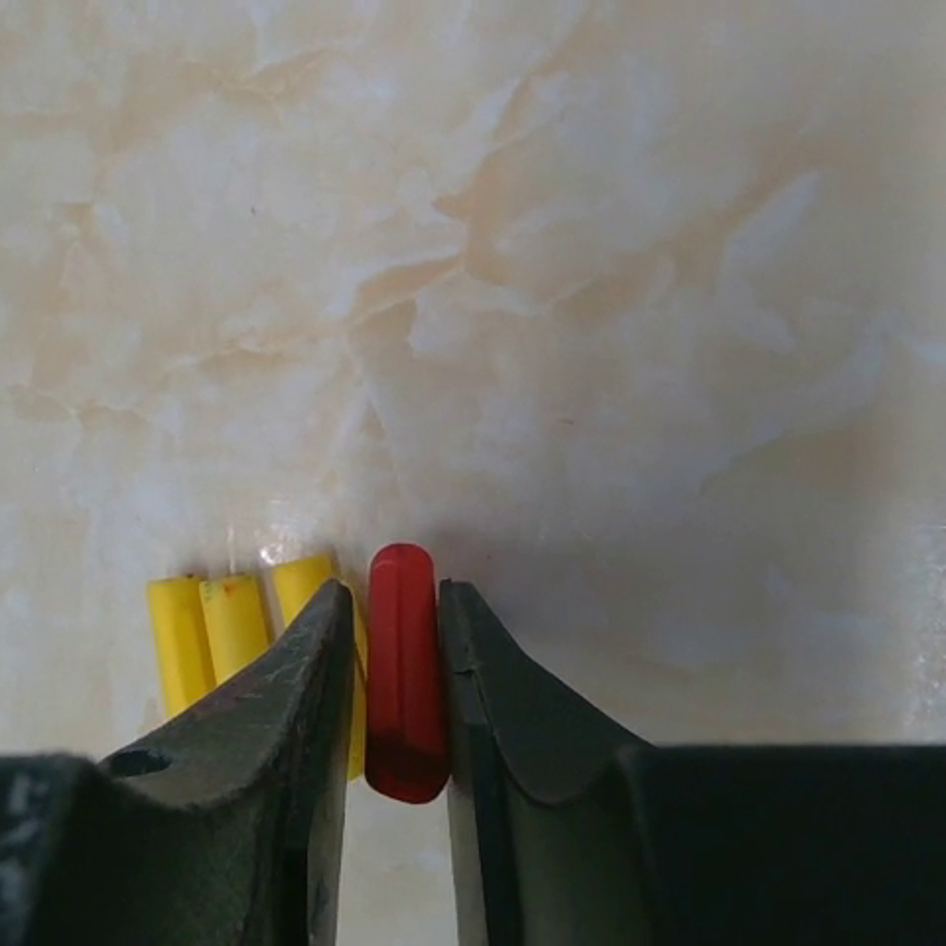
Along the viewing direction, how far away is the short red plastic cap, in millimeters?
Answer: 130
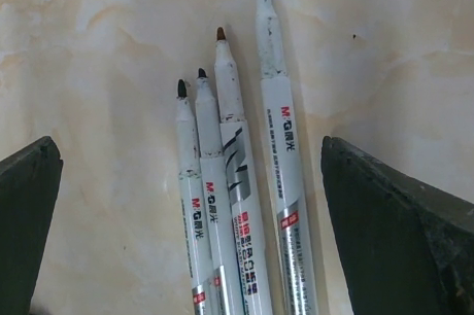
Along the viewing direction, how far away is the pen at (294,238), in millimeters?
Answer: 156
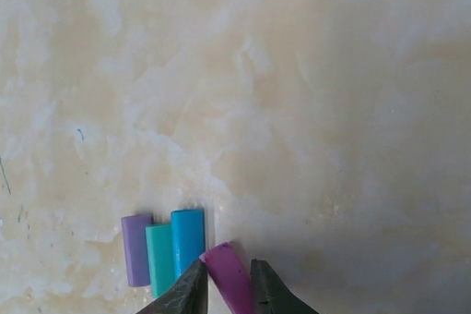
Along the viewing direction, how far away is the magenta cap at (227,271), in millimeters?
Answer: 151
